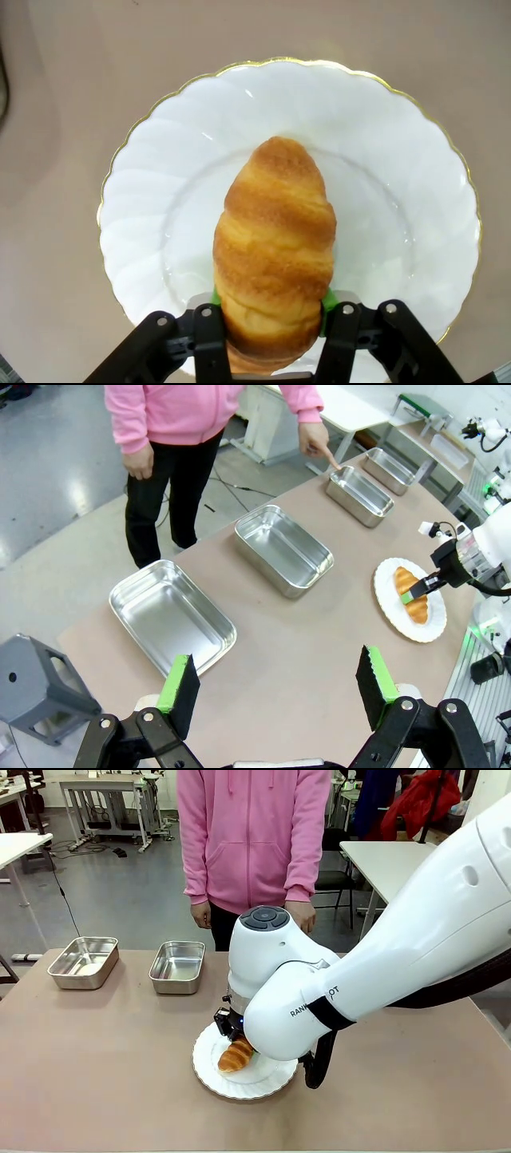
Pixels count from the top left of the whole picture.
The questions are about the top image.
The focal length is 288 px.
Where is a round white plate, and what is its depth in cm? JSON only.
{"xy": [159, 199], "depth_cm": 14.7}
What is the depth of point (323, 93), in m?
0.115
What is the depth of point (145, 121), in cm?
13.1
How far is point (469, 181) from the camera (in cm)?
11.3
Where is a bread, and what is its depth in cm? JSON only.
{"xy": [274, 238], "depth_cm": 10.4}
